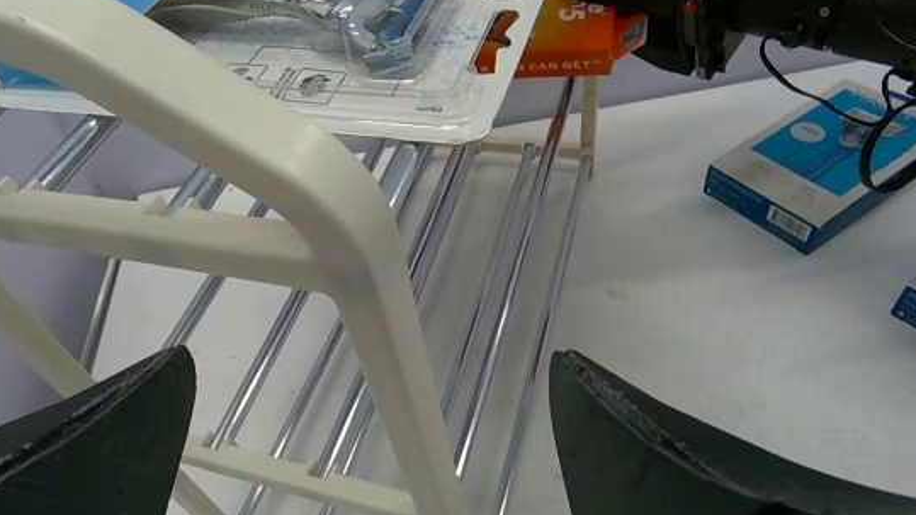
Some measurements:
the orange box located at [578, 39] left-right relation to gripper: right
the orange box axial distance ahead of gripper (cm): 30.6
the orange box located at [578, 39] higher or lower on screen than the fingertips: higher
